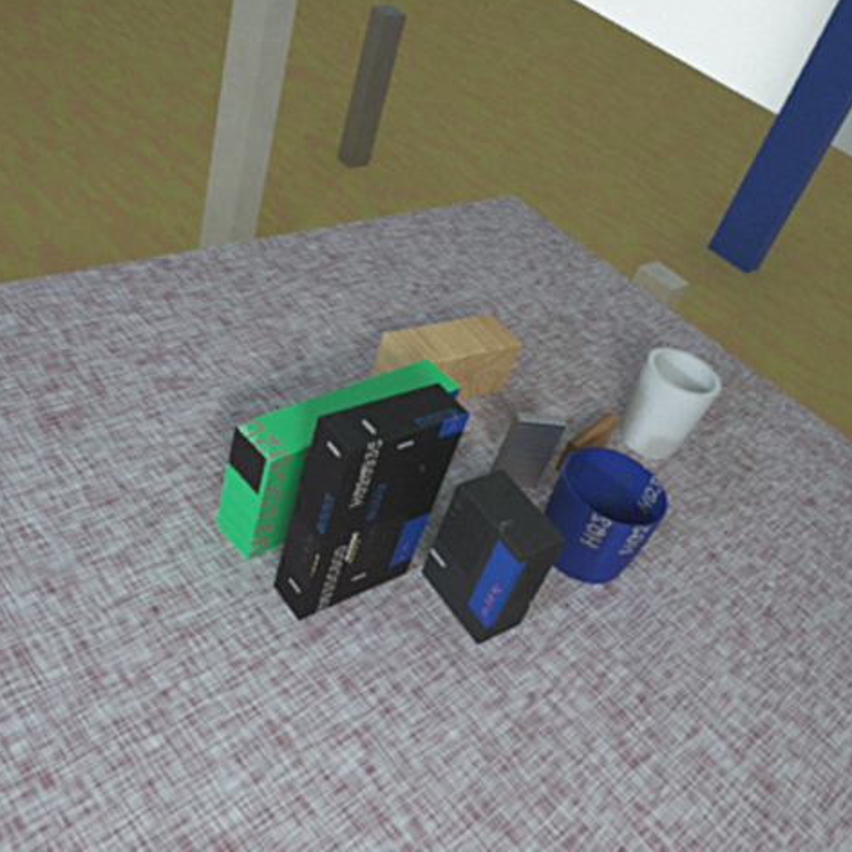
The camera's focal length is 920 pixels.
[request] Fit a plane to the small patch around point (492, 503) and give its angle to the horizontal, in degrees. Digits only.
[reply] 1
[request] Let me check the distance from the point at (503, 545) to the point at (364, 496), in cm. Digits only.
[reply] 7.3
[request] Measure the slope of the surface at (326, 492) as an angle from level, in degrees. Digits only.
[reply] 90
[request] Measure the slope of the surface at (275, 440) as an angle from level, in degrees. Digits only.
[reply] 0
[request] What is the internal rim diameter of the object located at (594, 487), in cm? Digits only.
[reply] 6.1
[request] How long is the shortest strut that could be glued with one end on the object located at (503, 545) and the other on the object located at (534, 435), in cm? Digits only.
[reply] 6.6
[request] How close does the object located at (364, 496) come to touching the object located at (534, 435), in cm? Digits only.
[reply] 9.3
